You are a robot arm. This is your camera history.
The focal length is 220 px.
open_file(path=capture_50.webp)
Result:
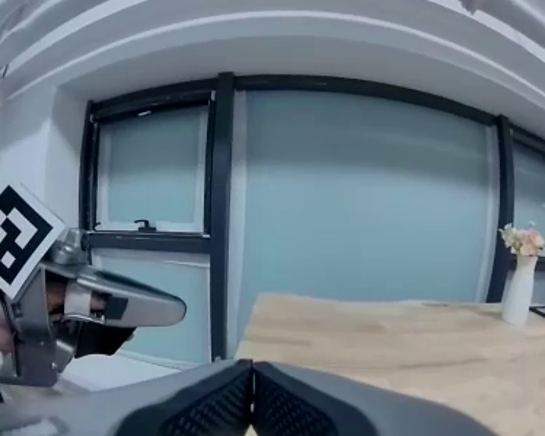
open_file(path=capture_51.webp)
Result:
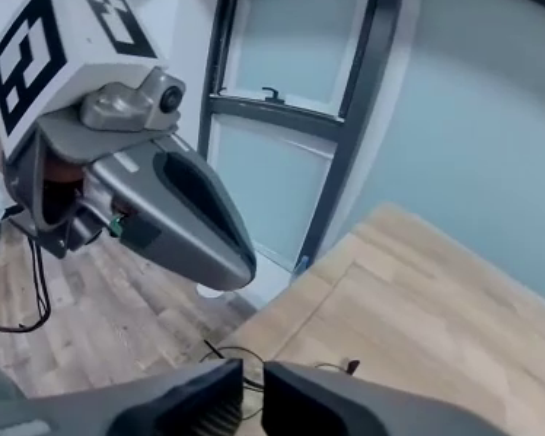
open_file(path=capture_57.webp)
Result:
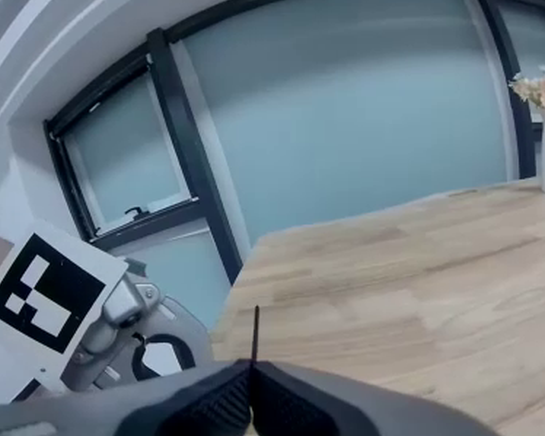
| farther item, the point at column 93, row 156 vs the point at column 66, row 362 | the point at column 93, row 156 |
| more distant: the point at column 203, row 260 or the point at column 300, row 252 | the point at column 203, row 260 |
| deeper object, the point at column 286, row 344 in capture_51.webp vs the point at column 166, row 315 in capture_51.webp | the point at column 166, row 315 in capture_51.webp |
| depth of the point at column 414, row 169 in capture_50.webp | 117.7 cm |
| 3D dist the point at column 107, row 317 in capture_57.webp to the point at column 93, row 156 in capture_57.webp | 150.5 cm |
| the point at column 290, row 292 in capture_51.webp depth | 22.1 cm |
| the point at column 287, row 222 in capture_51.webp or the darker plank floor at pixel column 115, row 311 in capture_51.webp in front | the darker plank floor at pixel column 115, row 311 in capture_51.webp |
